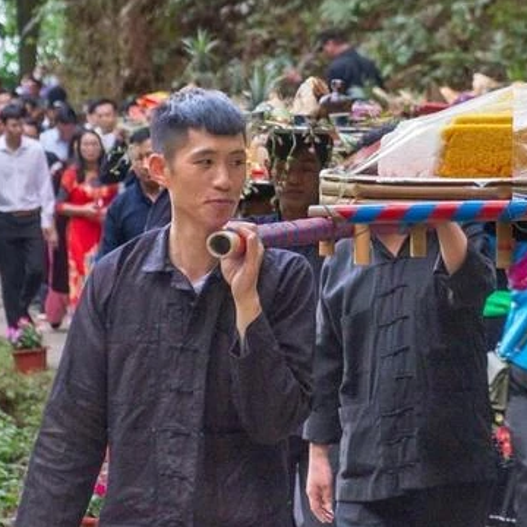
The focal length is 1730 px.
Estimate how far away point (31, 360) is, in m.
13.58
